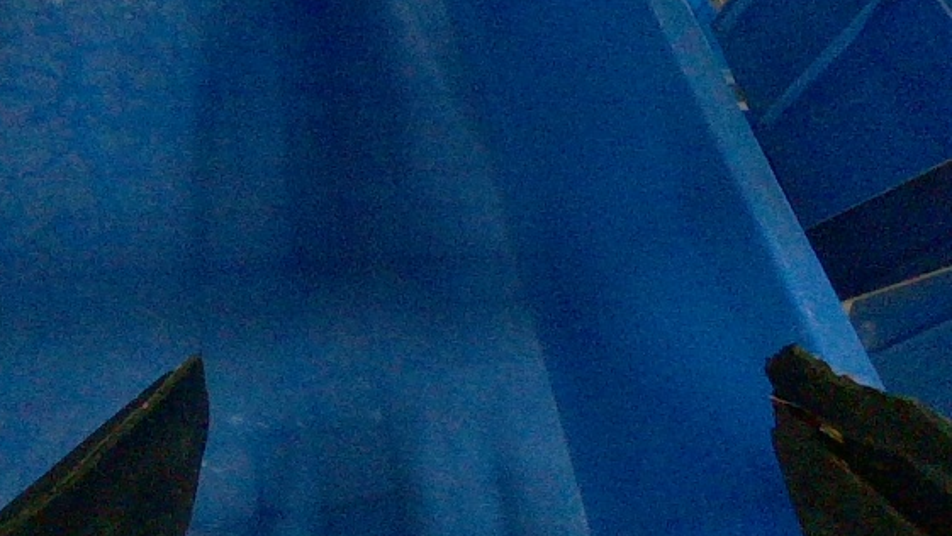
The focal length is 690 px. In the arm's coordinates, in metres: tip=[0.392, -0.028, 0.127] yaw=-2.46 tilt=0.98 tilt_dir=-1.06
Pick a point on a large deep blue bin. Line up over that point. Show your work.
Large deep blue bin: at (406, 153)
Where the gripper would land: (326, 502)
Error right in the image ≈ 0.047 m
Error up in the image ≈ 0.207 m
Image right, in the arm's axes = (cos(yaw), sin(yaw)) = (cos(-2.46), sin(-2.46)) = (-0.777, -0.630)
Image up, in the arm's axes = (-sin(yaw), cos(yaw)) = (0.630, -0.777)
Move = error right × image right + error up × image up = 0.047 × (-0.777, -0.630) + 0.207 × (0.630, -0.777) = (0.094, -0.190) m
Goal = tip + move = (0.392, -0.028) + (0.094, -0.190) = (0.486, -0.218) m
Distance to move = √(0.094² + (-0.190)²) = 0.212 m
Lined up before the move (within 0.02 m)? 0.212 ≥ 0.02, so no
